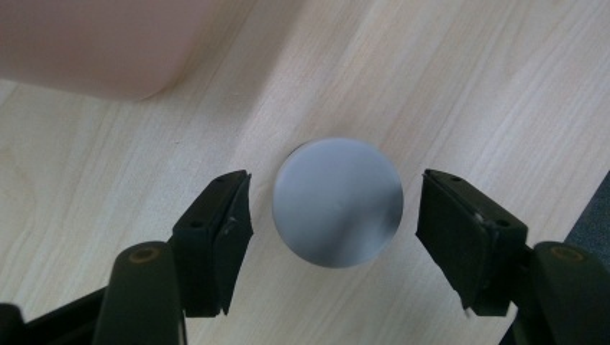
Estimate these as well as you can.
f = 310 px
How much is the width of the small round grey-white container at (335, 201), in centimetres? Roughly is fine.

Around 4 centimetres.

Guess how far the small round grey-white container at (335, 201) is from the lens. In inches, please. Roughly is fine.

Around 4 inches.

